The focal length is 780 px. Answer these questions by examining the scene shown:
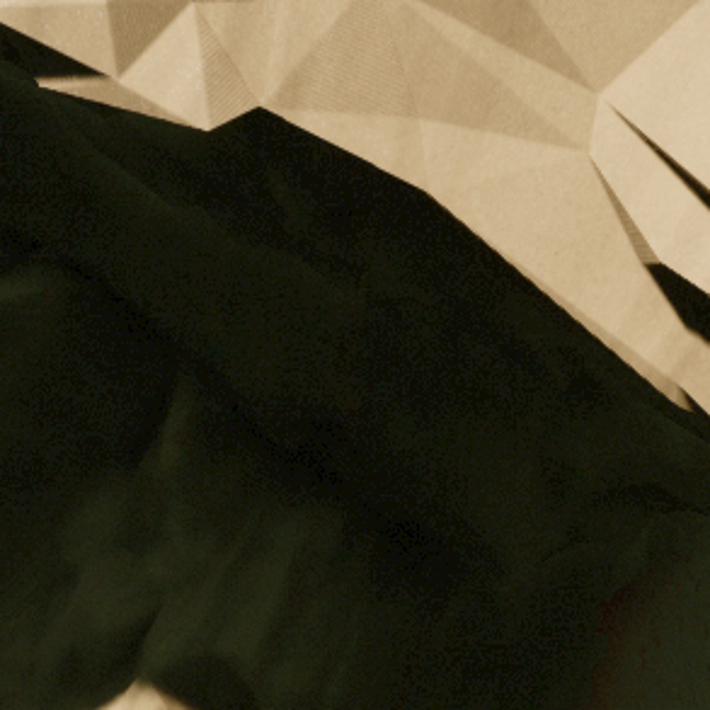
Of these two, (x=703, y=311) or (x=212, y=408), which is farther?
(x=212, y=408)

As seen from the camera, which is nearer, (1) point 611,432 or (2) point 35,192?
(1) point 611,432

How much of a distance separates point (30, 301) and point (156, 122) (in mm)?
4527

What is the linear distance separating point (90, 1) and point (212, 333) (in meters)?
5.47

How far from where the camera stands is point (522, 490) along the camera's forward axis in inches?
372

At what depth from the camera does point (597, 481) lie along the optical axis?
9349 mm

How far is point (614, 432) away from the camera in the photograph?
9.26m

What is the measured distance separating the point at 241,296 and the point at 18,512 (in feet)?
13.3

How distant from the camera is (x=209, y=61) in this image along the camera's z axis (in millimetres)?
5131

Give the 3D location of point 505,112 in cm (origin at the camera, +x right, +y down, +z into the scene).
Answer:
(99, -156, 487)

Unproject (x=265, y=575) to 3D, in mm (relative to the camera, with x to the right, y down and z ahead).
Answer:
(-1122, 2970, 10785)

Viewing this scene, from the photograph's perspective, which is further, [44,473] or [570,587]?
[570,587]

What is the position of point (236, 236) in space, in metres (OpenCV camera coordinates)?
(-1.14, -1.21, 8.17)

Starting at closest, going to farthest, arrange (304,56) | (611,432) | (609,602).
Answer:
(304,56), (611,432), (609,602)

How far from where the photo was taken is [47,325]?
1055 centimetres

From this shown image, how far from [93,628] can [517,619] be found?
21.1 ft

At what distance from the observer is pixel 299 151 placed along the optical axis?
19.1 feet

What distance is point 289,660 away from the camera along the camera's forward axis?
10.6m

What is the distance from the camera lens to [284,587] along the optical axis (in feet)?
35.4

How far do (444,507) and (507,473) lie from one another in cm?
96

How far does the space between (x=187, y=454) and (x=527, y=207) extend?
7.02 metres

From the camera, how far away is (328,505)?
37.1 ft

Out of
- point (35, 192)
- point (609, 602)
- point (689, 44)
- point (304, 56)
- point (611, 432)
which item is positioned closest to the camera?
point (689, 44)
